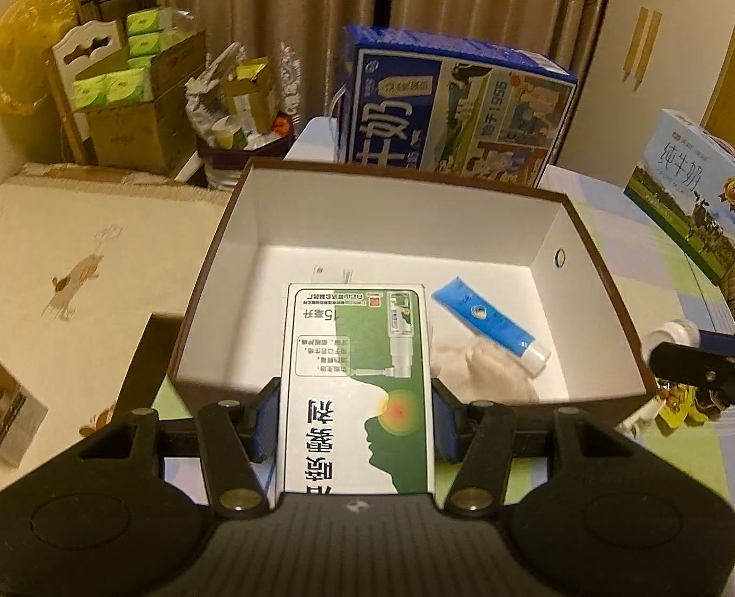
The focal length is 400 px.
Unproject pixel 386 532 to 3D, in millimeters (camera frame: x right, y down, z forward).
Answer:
(3, 37, 55)

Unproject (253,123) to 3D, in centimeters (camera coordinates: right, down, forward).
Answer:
(-32.2, -49.6, 100.9)

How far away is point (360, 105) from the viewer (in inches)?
15.20

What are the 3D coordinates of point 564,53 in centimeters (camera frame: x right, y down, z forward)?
(71.3, -87.0, 109.0)

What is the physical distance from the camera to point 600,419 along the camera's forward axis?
0.252m

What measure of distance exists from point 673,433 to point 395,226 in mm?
405

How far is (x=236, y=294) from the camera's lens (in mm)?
358

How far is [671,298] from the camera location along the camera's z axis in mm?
472

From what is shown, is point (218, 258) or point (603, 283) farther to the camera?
point (603, 283)

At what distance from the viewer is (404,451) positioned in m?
0.123

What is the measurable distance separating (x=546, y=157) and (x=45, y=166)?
1.522m

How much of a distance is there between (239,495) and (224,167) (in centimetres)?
115.5

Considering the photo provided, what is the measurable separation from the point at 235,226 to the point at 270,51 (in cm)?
145.9

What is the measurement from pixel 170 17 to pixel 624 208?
143.3cm

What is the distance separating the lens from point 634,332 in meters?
0.269

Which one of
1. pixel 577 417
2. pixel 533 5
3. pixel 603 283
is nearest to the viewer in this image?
pixel 577 417

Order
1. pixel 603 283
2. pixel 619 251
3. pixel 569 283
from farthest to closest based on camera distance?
pixel 619 251 > pixel 569 283 > pixel 603 283

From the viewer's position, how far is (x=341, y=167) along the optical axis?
0.369m

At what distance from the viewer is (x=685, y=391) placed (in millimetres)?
348

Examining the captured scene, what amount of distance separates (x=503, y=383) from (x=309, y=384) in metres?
0.204

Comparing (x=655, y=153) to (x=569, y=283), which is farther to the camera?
(x=655, y=153)

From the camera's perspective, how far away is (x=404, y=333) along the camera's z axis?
0.470ft

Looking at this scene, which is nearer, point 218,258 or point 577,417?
point 577,417
